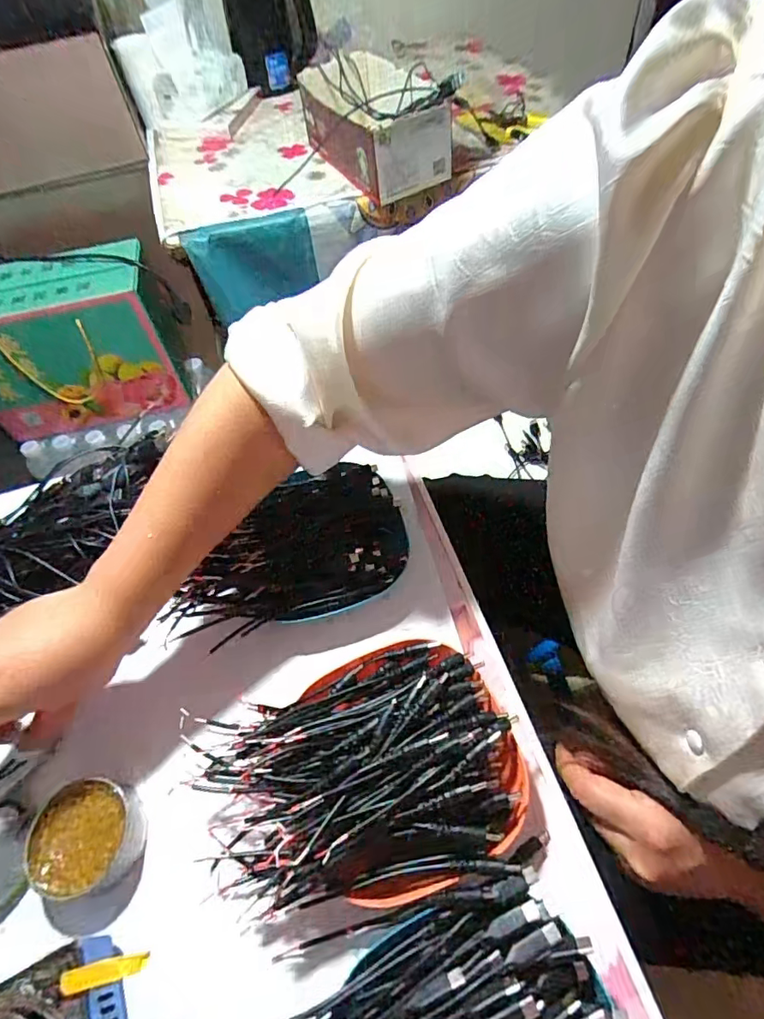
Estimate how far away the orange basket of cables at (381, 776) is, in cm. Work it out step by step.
Edges: (215, 863), (513, 735)
True size ≈ 19.9 cm
Size in the image = √((513 - 215)² + (863 - 735)²) = 324 px
Focal length ≈ 520 px
Distance = focal length · true size / size in the image = 520 · 19.9 / 324 = 31.9 cm
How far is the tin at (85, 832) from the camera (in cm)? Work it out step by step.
Edges: (84, 778), (84, 896)
True size ≈ 7.5 cm
Size in the image = 896 - 778 = 118 px
Distance = focal length · true size / size in the image = 520 · 7.5 / 118 = 33.1 cm
